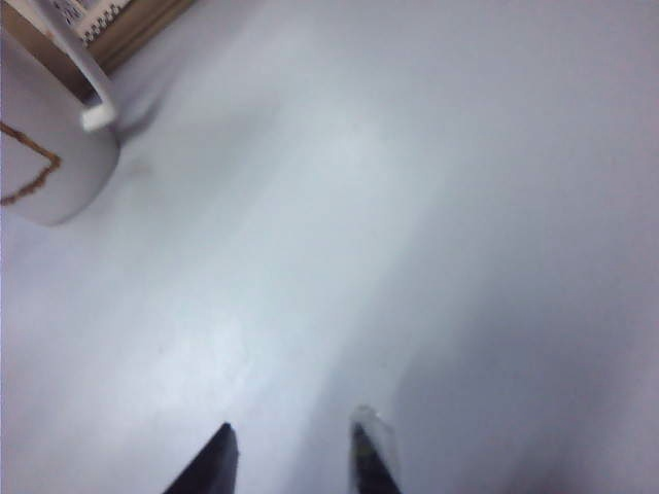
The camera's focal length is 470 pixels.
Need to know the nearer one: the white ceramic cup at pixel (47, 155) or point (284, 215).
point (284, 215)

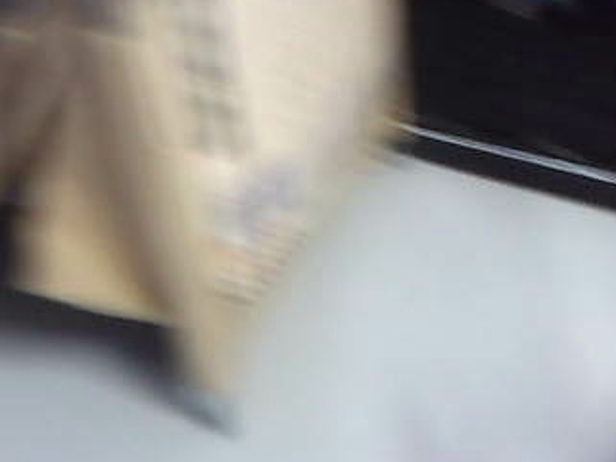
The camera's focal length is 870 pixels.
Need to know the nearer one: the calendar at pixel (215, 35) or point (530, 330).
calendar at pixel (215, 35)

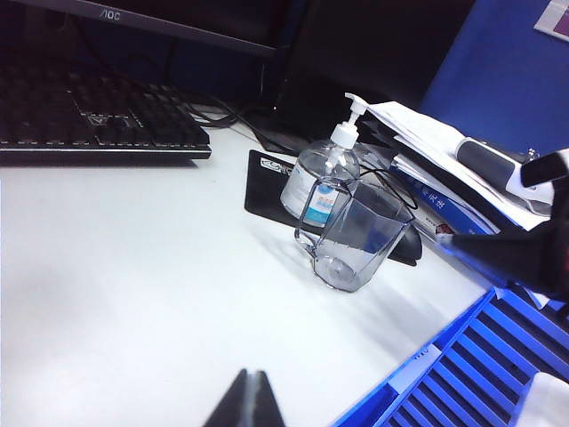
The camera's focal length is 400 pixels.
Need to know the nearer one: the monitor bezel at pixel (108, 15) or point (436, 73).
monitor bezel at pixel (108, 15)

